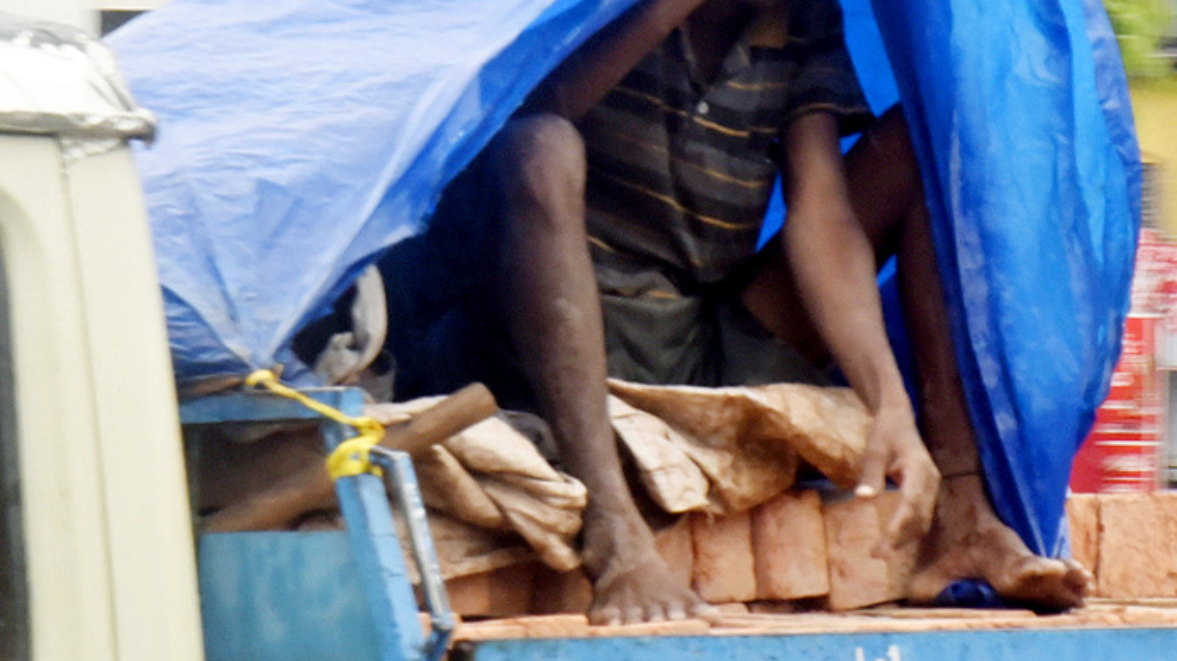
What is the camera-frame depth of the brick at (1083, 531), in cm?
718.0
